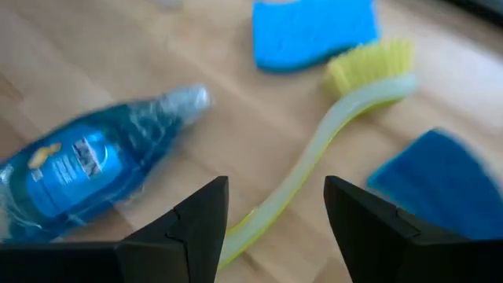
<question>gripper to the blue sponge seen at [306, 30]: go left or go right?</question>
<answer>right</answer>
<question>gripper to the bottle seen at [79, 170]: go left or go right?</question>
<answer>left</answer>
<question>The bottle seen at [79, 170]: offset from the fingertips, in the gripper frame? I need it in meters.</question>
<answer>0.131 left, 0.022 down, 0.059 forward</answer>
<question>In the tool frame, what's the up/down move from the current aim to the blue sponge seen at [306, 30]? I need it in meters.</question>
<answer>0.069 up</answer>
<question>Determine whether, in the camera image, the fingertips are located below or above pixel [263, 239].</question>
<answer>Above.</answer>
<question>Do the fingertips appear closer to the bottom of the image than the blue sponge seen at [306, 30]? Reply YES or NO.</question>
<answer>YES.</answer>
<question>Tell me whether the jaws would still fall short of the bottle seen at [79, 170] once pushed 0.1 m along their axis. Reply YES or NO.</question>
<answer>NO.</answer>
